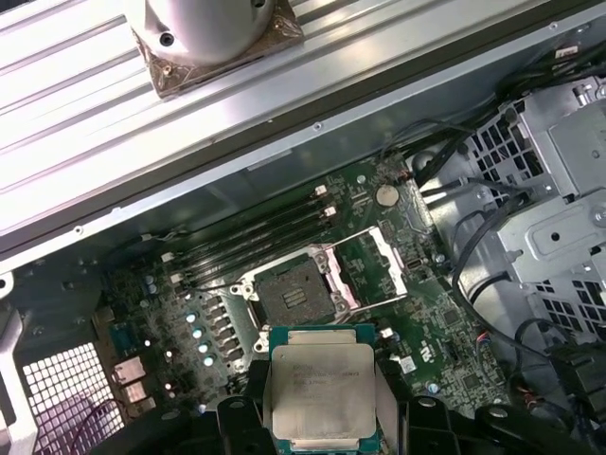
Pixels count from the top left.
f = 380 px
How far back from the lens is pixel [526, 98]? No need to be exact. Answer: 0.27 m.
How far back from the lens is the cpu cover located at [393, 258]? No need to be exact. Answer: 0.29 m.
How far back from the lens is pixel [237, 197]? No need to be exact. Answer: 0.30 m.
How far back from the lens is pixel [393, 144]? No need to be exact. Answer: 0.34 m.
How far back from the lens is pixel [427, 218]? No need to be exact. Answer: 0.34 m.
How far back from the lens is pixel [276, 362]? No need to be exact. Answer: 0.16 m.
Give me the depth of pixel [60, 312]. No need to be exact. Answer: 0.25 m.
Pixel [277, 429] is how far from the camera? No need to be exact. Answer: 0.15 m.
